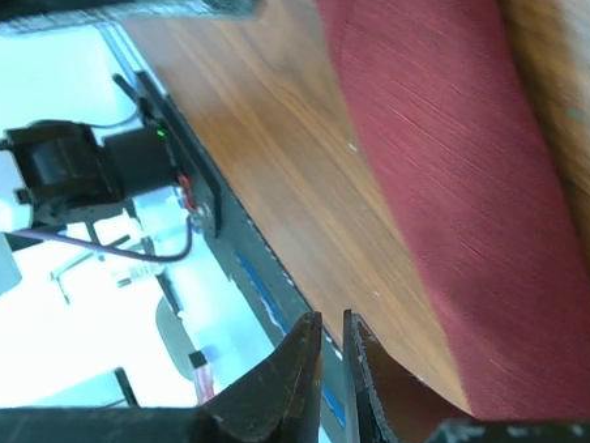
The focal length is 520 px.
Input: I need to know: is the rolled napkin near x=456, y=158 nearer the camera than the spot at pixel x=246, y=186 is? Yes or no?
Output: yes
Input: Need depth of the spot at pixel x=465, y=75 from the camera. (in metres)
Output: 0.132 m
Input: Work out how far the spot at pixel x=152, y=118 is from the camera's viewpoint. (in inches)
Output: 21.3 in
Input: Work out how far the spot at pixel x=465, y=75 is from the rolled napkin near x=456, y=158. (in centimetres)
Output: 2.2 cm
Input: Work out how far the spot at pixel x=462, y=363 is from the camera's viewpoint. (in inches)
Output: 6.3 in
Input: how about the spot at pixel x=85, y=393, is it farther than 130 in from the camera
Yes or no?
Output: no
